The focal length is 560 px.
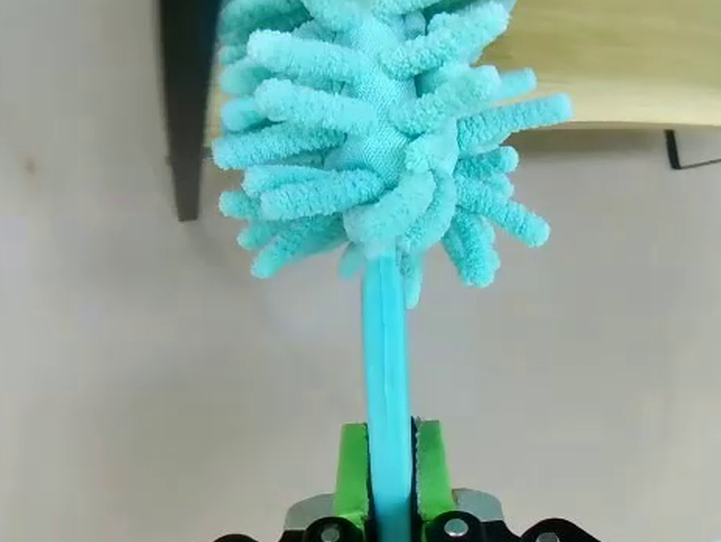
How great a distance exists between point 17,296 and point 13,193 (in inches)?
2.41

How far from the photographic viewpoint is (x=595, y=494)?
410 millimetres

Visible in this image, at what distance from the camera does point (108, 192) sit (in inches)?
12.12

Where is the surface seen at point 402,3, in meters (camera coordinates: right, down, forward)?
(0.009, -0.056, 0.109)

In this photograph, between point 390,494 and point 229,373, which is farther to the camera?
point 229,373

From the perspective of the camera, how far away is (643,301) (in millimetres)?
426

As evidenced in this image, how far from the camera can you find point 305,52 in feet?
0.34

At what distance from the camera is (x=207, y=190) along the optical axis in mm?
327

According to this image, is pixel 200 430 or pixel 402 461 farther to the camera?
pixel 200 430

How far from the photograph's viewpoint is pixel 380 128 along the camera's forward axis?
109 mm

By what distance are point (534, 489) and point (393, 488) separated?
32.3cm

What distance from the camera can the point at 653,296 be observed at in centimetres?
42.9

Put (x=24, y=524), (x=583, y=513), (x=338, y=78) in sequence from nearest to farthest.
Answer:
(x=338, y=78) < (x=24, y=524) < (x=583, y=513)

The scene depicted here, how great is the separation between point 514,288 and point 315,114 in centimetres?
30.9

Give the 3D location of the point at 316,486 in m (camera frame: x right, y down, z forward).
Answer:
(-0.028, 0.138, 0.342)

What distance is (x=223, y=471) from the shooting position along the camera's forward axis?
32.5 cm

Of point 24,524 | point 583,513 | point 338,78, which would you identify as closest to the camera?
point 338,78

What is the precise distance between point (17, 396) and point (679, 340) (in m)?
0.51

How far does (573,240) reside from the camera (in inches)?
15.90

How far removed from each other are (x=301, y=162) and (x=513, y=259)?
0.978 ft

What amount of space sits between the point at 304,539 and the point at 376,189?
7.0cm

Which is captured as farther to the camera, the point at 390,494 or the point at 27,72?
the point at 27,72

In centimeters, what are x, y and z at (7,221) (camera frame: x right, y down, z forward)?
(-20.9, -3.3, 28.9)
